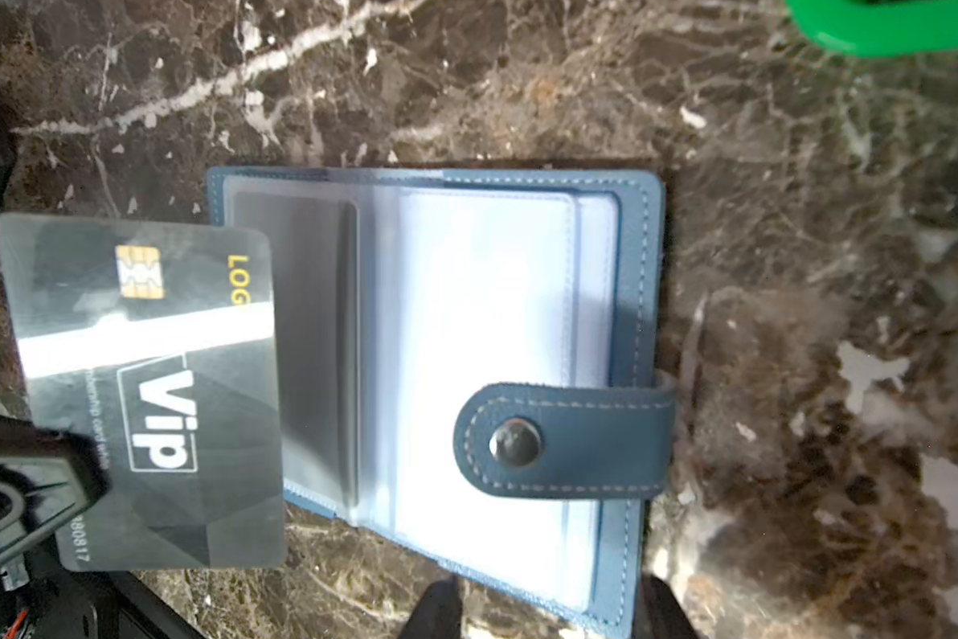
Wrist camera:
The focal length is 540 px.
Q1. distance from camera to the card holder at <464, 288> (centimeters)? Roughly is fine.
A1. 14 centimeters

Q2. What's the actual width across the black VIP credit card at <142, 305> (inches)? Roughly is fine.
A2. 2 inches

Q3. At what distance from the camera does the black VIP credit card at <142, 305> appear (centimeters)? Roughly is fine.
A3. 12 centimeters

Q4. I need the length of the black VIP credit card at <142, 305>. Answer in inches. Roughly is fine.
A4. 3 inches

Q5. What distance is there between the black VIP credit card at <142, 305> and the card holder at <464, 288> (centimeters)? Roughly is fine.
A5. 7 centimeters

